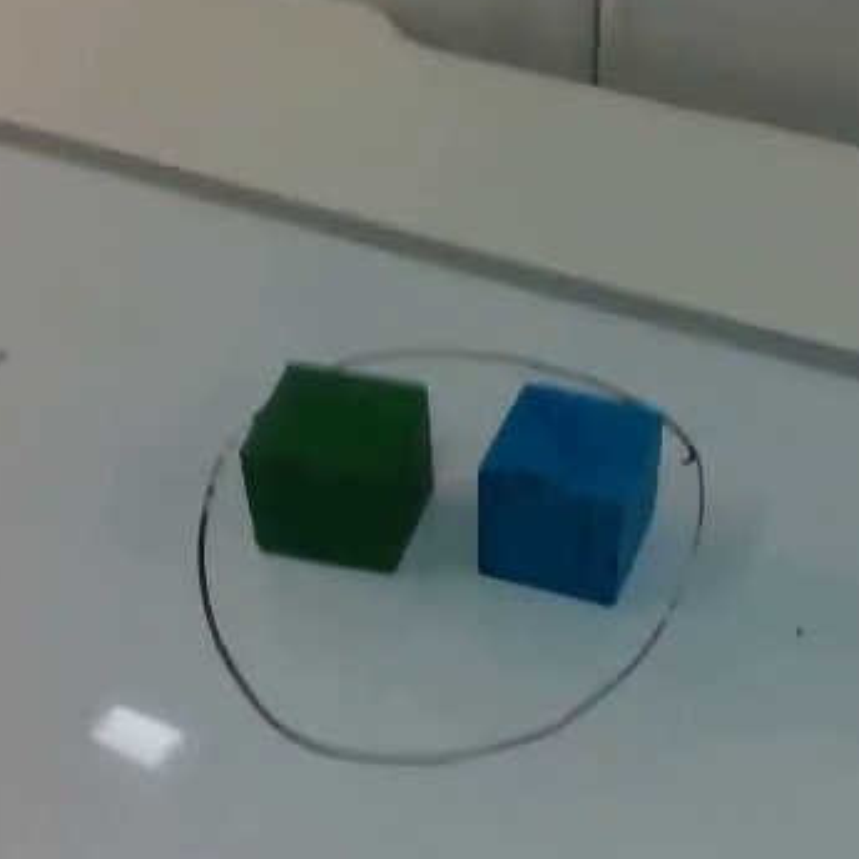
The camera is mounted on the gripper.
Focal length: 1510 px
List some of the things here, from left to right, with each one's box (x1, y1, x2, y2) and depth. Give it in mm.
green cube: [239, 364, 433, 573]; 488 mm
blue cube: [478, 383, 662, 605]; 482 mm

